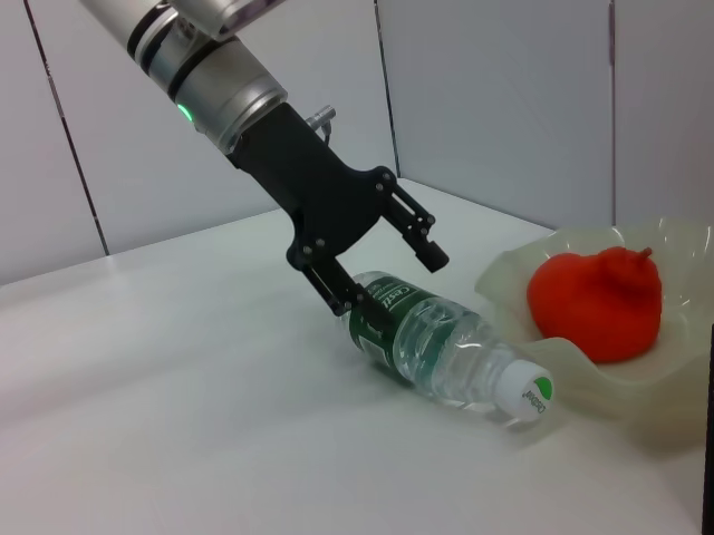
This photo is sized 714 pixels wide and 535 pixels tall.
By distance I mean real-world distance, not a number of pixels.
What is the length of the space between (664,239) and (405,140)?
45.9cm

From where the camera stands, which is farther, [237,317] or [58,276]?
[58,276]

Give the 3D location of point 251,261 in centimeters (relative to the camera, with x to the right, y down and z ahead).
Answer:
(-12.2, -0.8, 73.0)

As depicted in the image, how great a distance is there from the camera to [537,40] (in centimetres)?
62.6

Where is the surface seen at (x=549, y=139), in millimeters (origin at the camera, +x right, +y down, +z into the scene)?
(177, -124, 652)

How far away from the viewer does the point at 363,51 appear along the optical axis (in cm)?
88.3

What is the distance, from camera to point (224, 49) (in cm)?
39.2

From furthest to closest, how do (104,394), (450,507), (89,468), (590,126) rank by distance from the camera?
(590,126), (104,394), (89,468), (450,507)

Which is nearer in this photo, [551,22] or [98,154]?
[551,22]

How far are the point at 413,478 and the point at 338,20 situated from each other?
0.646 metres

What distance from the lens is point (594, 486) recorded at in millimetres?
353

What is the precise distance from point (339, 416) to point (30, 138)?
536 millimetres

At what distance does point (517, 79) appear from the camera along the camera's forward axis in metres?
0.667

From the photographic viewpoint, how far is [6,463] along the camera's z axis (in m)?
0.450

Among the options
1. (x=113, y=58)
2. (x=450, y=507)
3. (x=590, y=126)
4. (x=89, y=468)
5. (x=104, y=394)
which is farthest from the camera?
(x=113, y=58)

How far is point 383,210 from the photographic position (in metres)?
0.411

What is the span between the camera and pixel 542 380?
0.386 m

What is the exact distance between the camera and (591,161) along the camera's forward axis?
609 mm

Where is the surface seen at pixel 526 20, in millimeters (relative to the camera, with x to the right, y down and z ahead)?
(149, -230, 630)

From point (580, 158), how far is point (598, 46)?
10.2 cm

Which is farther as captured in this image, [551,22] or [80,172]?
[80,172]

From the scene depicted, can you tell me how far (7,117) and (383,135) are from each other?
1.500ft

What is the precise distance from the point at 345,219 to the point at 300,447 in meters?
0.144
